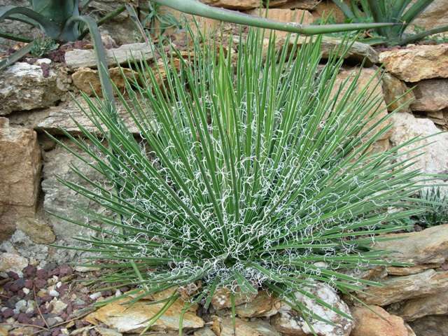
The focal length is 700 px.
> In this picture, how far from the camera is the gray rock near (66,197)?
1.24 metres
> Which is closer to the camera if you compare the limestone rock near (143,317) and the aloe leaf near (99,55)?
the limestone rock
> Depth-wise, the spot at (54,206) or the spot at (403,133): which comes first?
the spot at (54,206)
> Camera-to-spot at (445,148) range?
1.48 metres
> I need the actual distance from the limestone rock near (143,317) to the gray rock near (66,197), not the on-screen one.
0.30 metres
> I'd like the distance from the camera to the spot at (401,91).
1.54 metres
